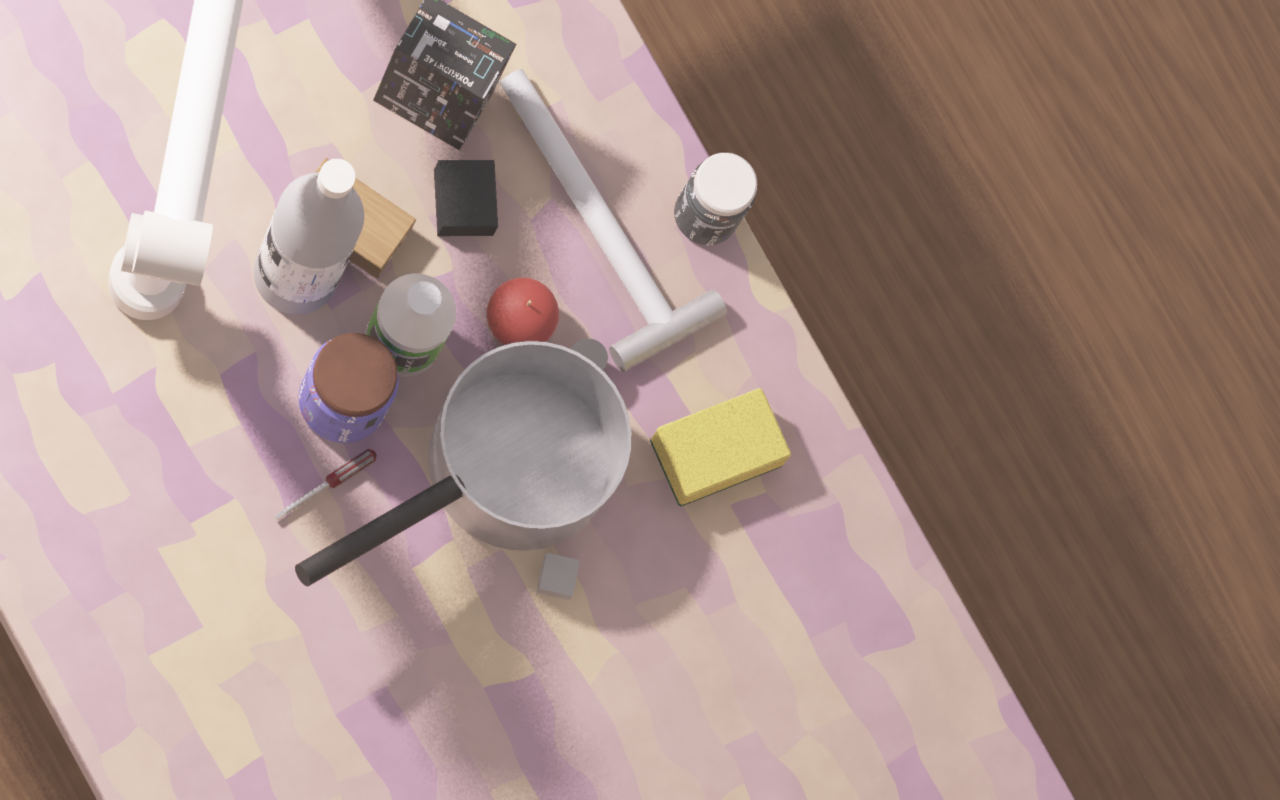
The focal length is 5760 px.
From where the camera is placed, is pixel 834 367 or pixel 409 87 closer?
pixel 409 87

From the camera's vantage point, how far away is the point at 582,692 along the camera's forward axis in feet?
16.759

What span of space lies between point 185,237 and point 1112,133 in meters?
1.632

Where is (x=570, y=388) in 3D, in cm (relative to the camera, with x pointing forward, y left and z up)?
(516.6, 6.2, 1.0)

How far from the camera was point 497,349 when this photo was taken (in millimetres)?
5076

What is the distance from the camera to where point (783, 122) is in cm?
601.7

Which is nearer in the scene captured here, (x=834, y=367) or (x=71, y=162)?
(x=71, y=162)

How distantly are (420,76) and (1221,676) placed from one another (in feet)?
4.241

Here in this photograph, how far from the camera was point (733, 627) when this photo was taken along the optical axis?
5.148 meters

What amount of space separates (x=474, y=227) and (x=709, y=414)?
0.886 feet

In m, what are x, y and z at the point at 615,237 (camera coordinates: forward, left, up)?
(5.196, 0.022, 0.147)

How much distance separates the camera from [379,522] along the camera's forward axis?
16.413 ft

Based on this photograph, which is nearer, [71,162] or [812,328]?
[71,162]

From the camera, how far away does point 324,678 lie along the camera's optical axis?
16.635 ft

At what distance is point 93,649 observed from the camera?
5.041 meters

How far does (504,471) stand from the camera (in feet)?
16.875

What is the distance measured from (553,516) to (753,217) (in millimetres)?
914
